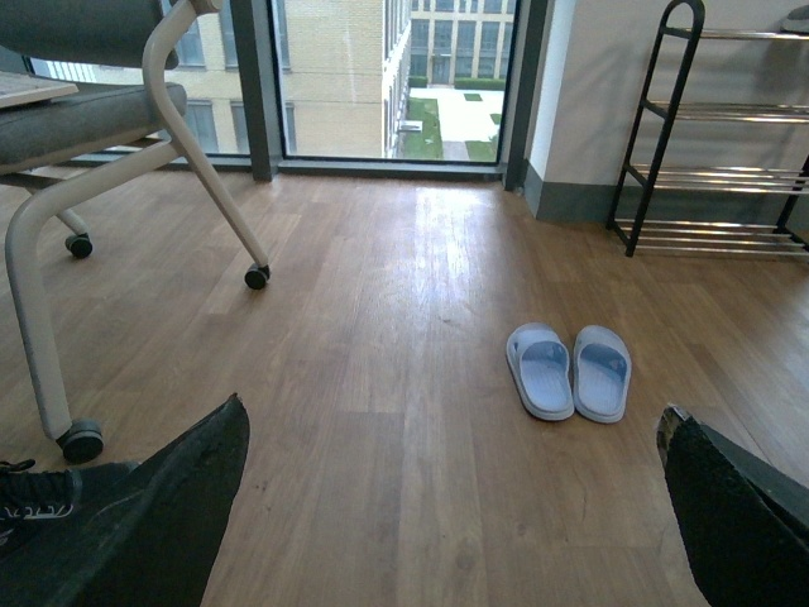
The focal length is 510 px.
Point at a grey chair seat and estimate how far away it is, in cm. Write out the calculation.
Position in the image: (89, 120)
Edge pixels: (66, 96), (82, 153)
Apparent span = √((82 − 66)² + (153 − 96)²) = 59 px
True span ≈ 8.2 cm
Depth = focal length × true span ÷ apparent span = 510 × 8.2 ÷ 59 = 70.9 cm
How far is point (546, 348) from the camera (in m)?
0.879
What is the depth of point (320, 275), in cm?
115.5
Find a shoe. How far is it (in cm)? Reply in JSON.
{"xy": [34, 498], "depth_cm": 58.5}
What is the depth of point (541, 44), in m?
1.430
